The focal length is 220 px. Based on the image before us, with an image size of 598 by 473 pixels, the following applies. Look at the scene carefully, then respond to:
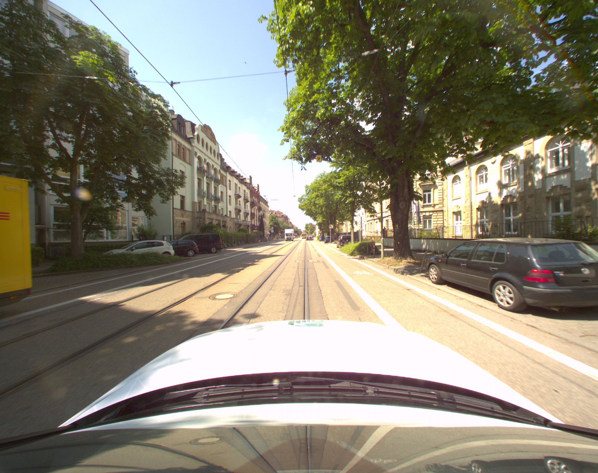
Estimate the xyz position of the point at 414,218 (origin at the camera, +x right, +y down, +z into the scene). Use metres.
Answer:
(12.11, -1.77, 24.32)

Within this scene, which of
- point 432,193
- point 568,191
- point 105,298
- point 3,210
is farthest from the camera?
point 432,193

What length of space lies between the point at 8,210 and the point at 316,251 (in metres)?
19.1

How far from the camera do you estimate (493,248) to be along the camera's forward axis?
16.8ft

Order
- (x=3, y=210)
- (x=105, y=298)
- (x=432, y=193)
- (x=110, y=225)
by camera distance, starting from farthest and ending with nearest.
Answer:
(x=432, y=193)
(x=110, y=225)
(x=105, y=298)
(x=3, y=210)

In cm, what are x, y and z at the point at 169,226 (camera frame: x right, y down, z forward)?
(-1701, -111, 2851)

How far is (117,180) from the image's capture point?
13.6 meters

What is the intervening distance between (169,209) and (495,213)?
1334 inches

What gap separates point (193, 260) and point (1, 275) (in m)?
12.3

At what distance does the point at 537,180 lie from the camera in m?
14.3

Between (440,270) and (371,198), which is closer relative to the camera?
(440,270)

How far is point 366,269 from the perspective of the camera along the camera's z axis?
10.3 m

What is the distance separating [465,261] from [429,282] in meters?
1.89

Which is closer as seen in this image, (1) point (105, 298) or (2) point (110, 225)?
(1) point (105, 298)

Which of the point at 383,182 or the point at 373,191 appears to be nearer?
the point at 383,182

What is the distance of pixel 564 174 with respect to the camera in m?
12.9

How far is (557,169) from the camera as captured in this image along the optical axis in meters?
13.4

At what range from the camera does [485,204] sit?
18.4 m

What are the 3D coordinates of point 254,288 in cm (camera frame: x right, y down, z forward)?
(-148, 158, 672)

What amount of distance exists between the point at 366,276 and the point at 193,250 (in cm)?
1569

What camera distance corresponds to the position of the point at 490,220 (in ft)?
59.1

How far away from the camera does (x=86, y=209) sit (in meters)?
12.1

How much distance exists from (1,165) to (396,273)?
18.5 m
